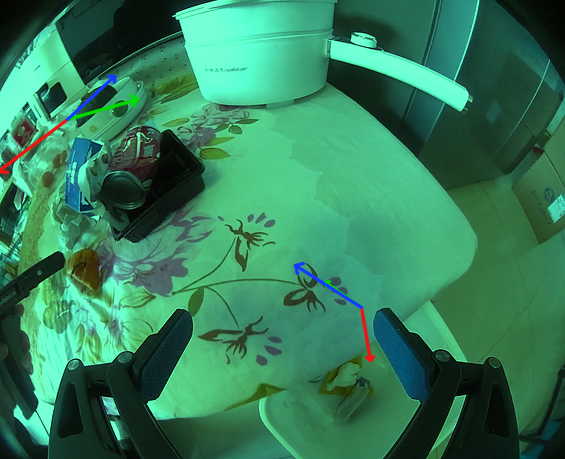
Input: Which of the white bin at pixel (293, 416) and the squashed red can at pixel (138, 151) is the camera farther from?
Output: white bin
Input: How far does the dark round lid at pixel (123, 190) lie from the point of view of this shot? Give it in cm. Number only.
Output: 15.8
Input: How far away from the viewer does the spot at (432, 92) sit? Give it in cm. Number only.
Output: 17.8
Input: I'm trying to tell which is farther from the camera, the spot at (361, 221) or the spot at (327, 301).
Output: spot at (361, 221)
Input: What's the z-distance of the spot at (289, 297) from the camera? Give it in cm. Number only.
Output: 16.7
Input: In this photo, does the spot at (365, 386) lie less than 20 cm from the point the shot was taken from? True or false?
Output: False
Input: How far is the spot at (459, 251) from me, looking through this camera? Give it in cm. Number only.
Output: 17.2
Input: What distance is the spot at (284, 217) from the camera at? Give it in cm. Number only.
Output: 19.5
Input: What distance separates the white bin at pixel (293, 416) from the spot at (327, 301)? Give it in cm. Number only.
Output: 19.2
